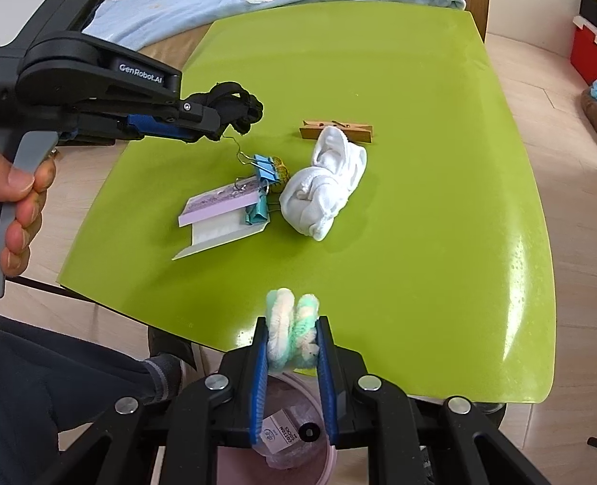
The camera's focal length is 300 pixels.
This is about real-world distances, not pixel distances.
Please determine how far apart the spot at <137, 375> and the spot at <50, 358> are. 162 millimeters
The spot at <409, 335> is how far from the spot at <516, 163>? 181 millimeters
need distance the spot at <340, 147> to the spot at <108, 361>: 388 millimeters
